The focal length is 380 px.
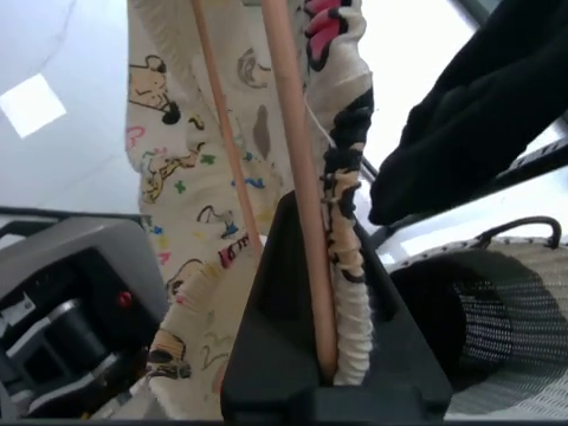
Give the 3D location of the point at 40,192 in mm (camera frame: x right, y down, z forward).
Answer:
(-649, -55, 1004)

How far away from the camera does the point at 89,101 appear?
41.91 inches

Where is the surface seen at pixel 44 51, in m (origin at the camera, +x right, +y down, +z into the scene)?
(-0.682, -0.460, 1.067)

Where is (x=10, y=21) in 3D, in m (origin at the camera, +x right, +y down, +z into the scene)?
(-0.779, -0.544, 1.062)

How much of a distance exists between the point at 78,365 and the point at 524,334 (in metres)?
1.013

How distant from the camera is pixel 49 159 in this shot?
3.345 feet

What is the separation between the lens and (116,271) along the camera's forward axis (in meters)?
0.819

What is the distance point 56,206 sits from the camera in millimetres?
1006

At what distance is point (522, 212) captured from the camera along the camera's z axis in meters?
1.200

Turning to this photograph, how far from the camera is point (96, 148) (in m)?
1.044

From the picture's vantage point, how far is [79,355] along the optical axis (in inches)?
30.97

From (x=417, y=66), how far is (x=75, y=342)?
4.221ft

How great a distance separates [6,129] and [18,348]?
23.81 inches

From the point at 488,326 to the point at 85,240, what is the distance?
1011 millimetres

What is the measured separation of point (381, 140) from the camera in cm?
117.5

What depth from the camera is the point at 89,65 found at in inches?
42.53

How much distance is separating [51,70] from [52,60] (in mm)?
30

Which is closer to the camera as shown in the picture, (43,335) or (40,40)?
(43,335)

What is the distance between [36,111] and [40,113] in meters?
0.013
